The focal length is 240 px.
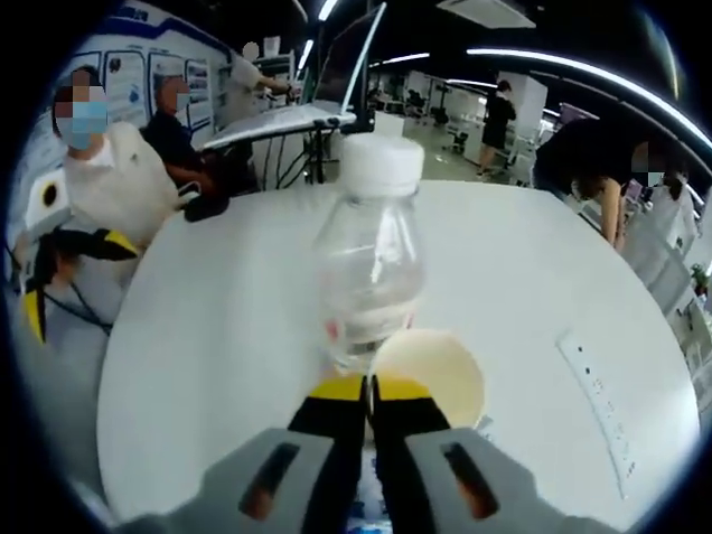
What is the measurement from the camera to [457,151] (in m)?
3.707

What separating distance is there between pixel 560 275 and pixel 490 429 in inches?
12.08

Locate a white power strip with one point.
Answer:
(598, 395)

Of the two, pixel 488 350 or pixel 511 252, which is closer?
pixel 488 350

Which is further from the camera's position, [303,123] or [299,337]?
[303,123]

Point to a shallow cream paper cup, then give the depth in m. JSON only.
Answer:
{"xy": [429, 374], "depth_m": 0.108}

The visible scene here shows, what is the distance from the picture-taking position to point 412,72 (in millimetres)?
3838

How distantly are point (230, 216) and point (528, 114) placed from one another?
18.227ft

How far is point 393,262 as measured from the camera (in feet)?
0.322

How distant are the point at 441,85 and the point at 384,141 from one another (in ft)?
19.303

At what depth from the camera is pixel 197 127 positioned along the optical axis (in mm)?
2493

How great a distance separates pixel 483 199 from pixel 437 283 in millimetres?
335

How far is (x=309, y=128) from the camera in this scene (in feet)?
1.122

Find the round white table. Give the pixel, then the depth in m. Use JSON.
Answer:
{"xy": [212, 335], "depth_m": 0.206}

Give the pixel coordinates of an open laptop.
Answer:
(347, 64)

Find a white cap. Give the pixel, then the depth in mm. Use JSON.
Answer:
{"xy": [381, 167], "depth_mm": 77}

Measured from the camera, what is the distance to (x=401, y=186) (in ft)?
0.266

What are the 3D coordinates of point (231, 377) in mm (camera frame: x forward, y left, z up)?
(176, 116, -100)

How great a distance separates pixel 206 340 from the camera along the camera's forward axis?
0.657 feet

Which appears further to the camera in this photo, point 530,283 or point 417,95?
point 417,95

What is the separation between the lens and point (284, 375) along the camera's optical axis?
18.4 centimetres

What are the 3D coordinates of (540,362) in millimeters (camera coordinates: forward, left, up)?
(185, -203, -106)
